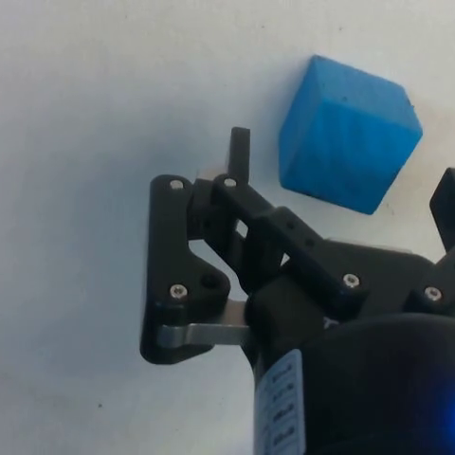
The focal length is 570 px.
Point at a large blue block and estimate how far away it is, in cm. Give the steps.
Pixel: (351, 132)
Opposite edges: (326, 200), (372, 75)
Span in pixels = sqrt((372 - 326)^2 + (200 - 75)^2) = 133 px
True span: about 6.5 cm
Distance = focal length * true span / span in pixels = 570 * 6.5 / 133 = 27.9 cm
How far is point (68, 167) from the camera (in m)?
0.318
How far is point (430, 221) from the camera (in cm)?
34.5
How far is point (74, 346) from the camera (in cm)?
41.2
